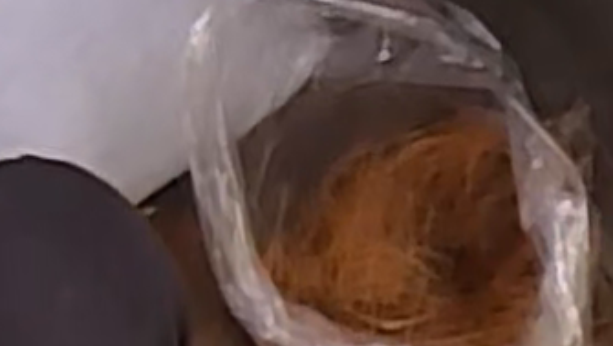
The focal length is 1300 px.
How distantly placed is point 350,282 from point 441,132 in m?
0.122

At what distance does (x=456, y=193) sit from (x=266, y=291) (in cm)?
17.9

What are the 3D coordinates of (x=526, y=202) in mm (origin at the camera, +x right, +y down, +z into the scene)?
(115, 15, 687)

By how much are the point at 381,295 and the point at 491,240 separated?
0.300ft

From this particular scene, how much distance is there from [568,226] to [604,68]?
0.208m

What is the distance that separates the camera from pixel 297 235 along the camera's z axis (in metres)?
0.828

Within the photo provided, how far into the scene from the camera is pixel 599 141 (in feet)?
2.807

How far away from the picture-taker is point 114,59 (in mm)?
759

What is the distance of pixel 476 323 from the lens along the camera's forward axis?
749mm

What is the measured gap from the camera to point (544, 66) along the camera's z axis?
0.894 metres

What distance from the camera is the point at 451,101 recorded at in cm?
83.7

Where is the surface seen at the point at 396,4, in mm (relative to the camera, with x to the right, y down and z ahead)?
(47, -88, 682)

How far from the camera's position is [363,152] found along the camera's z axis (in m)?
0.834

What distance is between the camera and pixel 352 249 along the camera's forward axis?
778 millimetres

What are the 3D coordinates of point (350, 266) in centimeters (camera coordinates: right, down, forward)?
(2.6, 5.6, 77.4)

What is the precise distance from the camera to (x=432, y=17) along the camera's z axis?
67.2 cm
